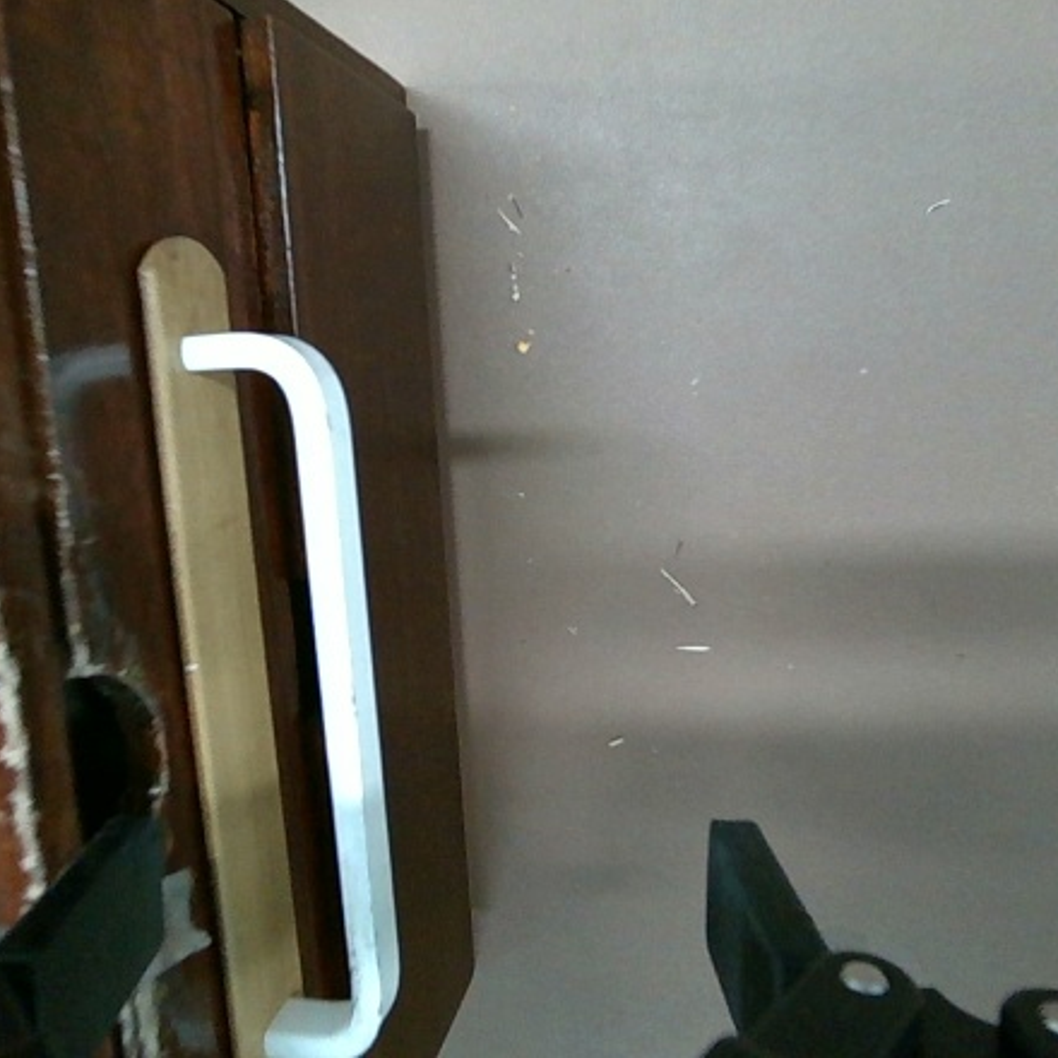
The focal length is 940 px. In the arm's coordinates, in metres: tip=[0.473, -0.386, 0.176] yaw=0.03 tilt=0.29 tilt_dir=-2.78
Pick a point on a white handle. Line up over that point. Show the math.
White handle: pixel (304, 1020)
Going straight down, the gripper lands at: (604, 573)
Error right in the picture ≈ -0.043 m
Error up in the picture ≈ -0.065 m
Picture right, in the arm's axes = (cos(yaw), sin(yaw)) = (cos(0.03), sin(0.03)) = (1.000, 0.030)
Picture up, in the arm's axes = (-sin(yaw), cos(yaw)) = (-0.030, 1.000)
Move = error right * picture right + error up * picture up = -0.043 * (1.000, 0.030) + (-0.065) * (-0.030, 1.000) = (-0.041, -0.066) m
Goal = tip + move = (0.473, -0.386) + (-0.041, -0.066) = (0.432, -0.452) m
Length of the move = sqrt((-0.041)^2 + (-0.066)^2) = 0.078 m
Lined up to begin with (within 0.02 m)? 0.078 >= 0.02, so no
